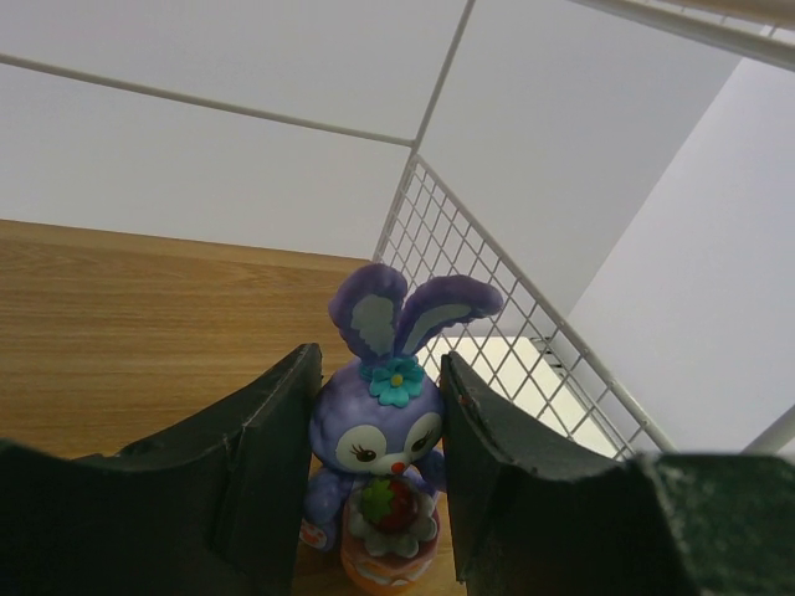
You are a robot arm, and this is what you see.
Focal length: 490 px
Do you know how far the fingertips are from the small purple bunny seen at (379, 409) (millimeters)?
The small purple bunny seen at (379, 409) is 49 mm away.
